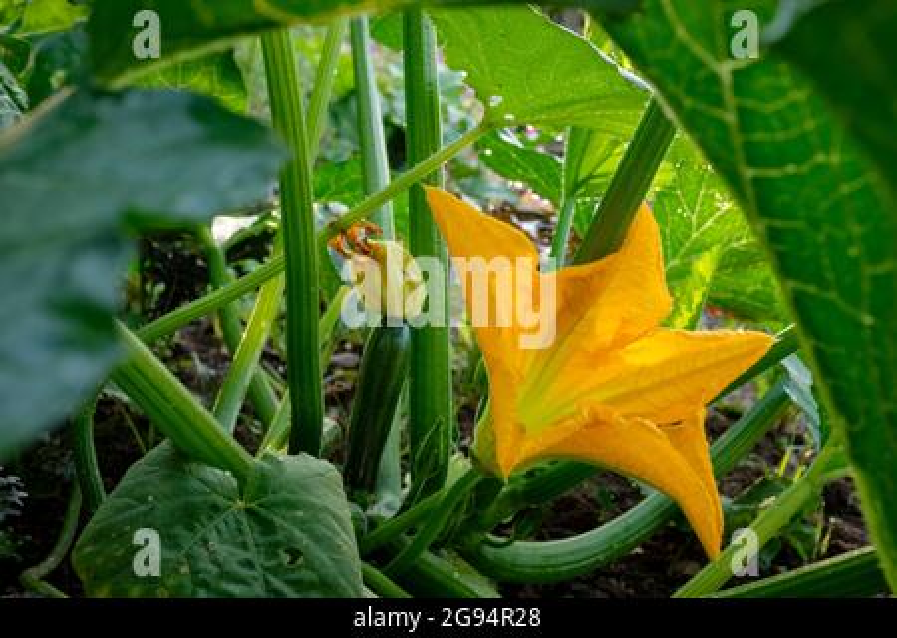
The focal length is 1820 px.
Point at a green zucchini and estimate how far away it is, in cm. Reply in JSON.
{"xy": [375, 405], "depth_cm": 92.9}
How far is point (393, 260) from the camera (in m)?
0.896
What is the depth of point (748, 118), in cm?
62.4
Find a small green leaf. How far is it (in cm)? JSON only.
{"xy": [222, 533], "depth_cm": 77.6}
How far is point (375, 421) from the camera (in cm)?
93.1
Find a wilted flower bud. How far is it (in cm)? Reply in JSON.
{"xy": [387, 282], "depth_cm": 90.7}
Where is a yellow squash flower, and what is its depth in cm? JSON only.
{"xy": [598, 365], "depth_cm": 78.3}
